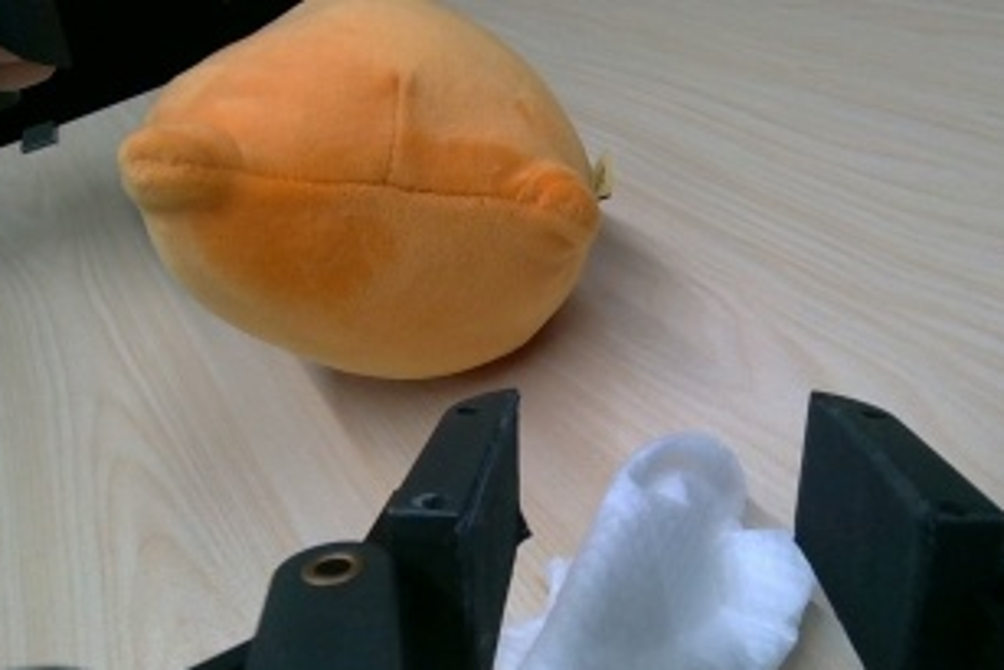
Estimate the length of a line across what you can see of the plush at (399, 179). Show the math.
Actual span ≈ 10.9 cm
Edges: (201, 299), (548, 91)
Span in the image = √((548 - 201)² + (299 - 91)²) = 405 px
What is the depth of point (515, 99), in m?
0.189
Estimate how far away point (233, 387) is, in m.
0.256
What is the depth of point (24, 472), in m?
0.242
